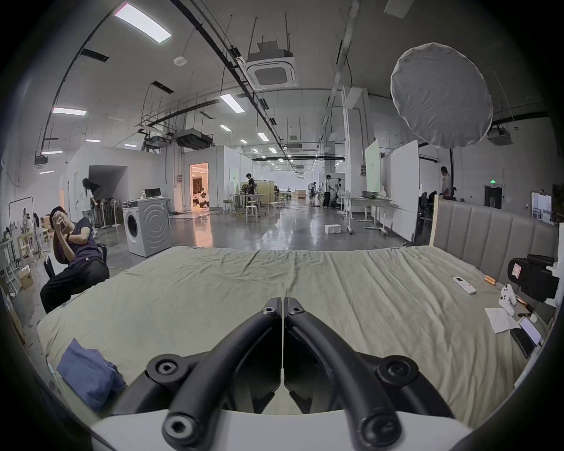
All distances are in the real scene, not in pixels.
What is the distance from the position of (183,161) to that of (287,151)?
4.980 meters

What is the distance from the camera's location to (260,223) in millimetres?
4566

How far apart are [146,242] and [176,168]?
19.490ft

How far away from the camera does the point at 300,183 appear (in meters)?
7.259

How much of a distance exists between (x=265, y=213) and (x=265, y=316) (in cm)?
603.5

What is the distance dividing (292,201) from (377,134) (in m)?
4.772

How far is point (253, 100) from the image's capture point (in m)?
3.937

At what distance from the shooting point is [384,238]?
2.802 meters

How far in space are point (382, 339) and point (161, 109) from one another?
26.185 ft

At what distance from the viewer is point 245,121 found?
21.372 ft

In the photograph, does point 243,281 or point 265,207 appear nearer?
point 243,281

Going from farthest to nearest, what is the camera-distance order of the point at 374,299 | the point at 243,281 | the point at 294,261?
1. the point at 294,261
2. the point at 243,281
3. the point at 374,299

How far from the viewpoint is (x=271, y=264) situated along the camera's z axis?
82.9 centimetres

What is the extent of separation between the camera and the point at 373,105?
200.38 inches

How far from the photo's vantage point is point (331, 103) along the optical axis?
16.671 feet

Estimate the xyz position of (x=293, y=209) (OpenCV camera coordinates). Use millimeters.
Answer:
(469, -679, 6663)

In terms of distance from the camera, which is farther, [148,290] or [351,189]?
[351,189]

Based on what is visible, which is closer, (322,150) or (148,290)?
(148,290)

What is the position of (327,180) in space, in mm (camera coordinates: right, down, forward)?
(1950, -1975, 6840)

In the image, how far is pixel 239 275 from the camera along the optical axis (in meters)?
0.716

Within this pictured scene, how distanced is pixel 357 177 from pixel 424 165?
15.906ft

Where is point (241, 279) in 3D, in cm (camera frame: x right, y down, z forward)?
(-17.1, 22.9, 67.5)

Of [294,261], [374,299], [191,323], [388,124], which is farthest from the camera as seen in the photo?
[388,124]
